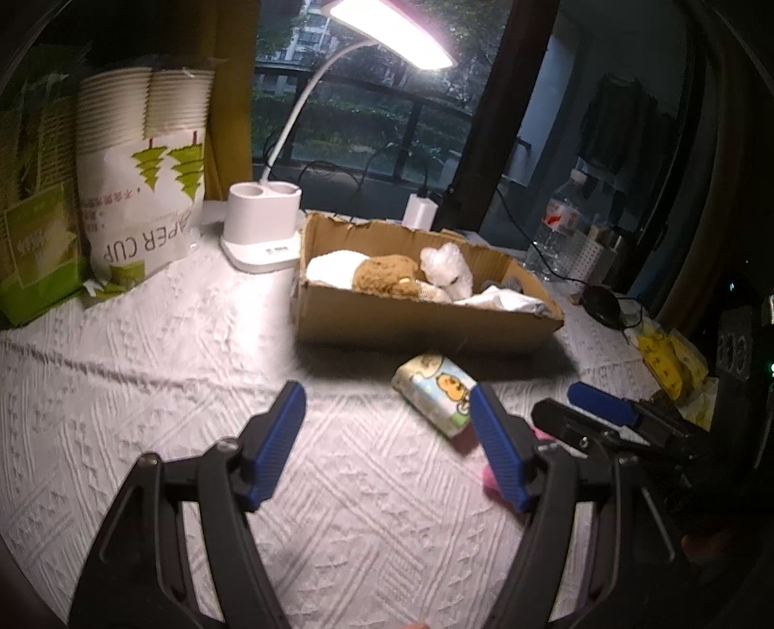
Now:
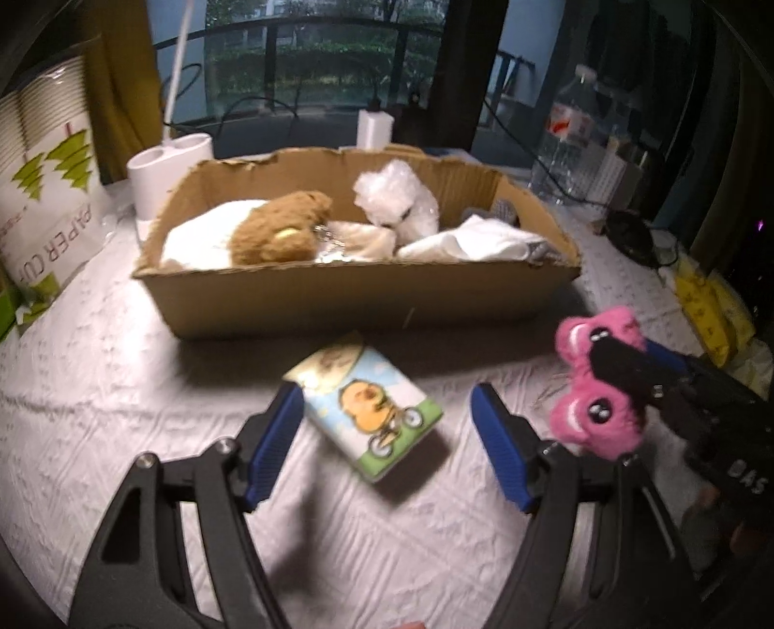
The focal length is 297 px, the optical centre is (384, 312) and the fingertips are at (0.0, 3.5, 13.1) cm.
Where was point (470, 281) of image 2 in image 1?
[502, 323]
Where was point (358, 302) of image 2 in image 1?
[440, 329]
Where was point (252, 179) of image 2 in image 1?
[348, 236]
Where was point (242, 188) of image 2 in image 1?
[338, 241]
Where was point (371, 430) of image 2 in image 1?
[456, 400]
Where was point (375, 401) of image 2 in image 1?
[456, 385]
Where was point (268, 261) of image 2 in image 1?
[396, 295]
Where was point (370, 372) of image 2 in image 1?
[450, 370]
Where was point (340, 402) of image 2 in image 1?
[437, 384]
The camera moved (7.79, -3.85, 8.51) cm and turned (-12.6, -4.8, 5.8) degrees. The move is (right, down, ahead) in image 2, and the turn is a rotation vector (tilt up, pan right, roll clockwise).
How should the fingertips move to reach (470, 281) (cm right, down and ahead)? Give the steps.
Same point in image 1: (502, 323)
Lens distortion: too large to triangulate
Depth by eye: about 14.7 cm
Right of the camera: about 4.4 cm
Down from the camera: about -1.6 cm
From the fingertips = (right, down, depth) - fingertips = (4.4, -1.6, 14.7) - (0.0, 3.5, 13.1) = (4.4, -5.1, 1.6) cm
Would closing now pinch that exact spot? no
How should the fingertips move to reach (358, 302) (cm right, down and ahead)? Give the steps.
Same point in image 1: (440, 329)
Lens distortion: small
Corrected for the turn = (440, 329) rotated by (12.6, 4.8, -5.8) degrees = (465, 256)
Parallax in x = 465 - 358 = 107 px
Pixels from centre = 465 - 384 = 81 px
Depth = (focal length * move right - pixels from centre * move ahead) / parallax = (297 * 7.79 - 81 * 8.51) / 107 = (2313.63 - 689.31) / 107 = 1624.32 / 107 = 15.2 cm
Right of the camera = (x - centre x) * depth / focal length = (358 - 384) * 15.2 / 297 = -1.3 cm
Down from the camera = (y - centre y) * depth / focal length = (302 - 312) * 15.2 / 297 = -0.5 cm
From the fingertips = (right, down, depth) - fingertips = (-1.3, -0.5, 15.2) - (0.0, 3.5, 13.1) = (-1.3, -4.0, 2.1) cm
Would closing now pinch that exact spot? no
